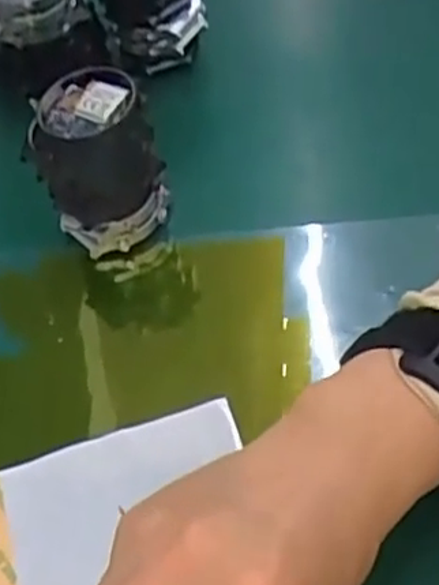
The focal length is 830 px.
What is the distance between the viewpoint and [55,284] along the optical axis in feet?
1.353

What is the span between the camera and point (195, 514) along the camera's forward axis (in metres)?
0.218

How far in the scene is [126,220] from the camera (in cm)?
39.9

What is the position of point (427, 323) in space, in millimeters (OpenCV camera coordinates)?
(70, 11, 280)

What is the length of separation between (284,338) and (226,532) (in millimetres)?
165

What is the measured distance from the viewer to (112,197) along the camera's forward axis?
1.263ft

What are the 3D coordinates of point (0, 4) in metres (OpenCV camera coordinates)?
(-0.103, -0.133, 0.423)

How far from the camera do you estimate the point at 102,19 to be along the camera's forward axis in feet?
1.583

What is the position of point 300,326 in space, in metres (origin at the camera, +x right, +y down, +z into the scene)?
(0.036, 0.016, 0.366)

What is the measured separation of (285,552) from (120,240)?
0.228 m

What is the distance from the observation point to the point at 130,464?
0.337 m

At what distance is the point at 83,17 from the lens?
0.448 metres

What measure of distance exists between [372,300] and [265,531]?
17.9 centimetres

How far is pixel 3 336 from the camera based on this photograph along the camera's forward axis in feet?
1.275

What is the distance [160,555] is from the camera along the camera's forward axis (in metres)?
0.205
